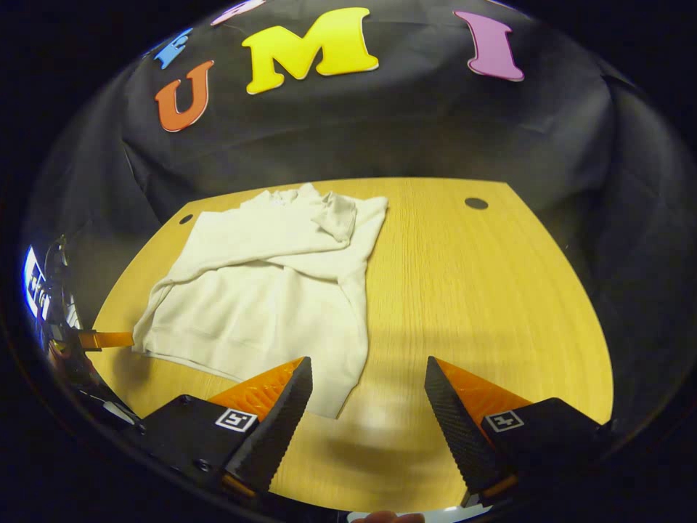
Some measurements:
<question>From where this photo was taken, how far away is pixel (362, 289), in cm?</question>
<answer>About 30.6 centimeters</answer>
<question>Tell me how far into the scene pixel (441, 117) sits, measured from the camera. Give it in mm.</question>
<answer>About 439 millimeters</answer>
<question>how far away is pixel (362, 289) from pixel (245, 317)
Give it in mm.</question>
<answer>About 175 millimeters</answer>
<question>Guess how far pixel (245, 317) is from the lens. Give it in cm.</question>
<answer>About 30.3 centimeters</answer>
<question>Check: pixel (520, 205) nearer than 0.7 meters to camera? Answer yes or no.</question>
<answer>Yes</answer>
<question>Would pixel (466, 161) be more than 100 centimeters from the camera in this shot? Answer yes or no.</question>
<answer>No</answer>
